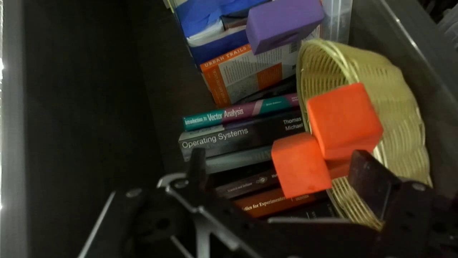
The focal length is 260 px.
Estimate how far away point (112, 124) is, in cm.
40.2
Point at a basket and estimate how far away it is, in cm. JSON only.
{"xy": [325, 65], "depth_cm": 29.6}
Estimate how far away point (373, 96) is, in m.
0.204
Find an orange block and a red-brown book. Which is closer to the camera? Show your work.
Orange block: at (347, 129), depth ≈ 16.7 cm
Red-brown book: at (267, 202), depth ≈ 37.6 cm
Comparison: 16.7 < 37.6
Answer: orange block
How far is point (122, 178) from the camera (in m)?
0.375
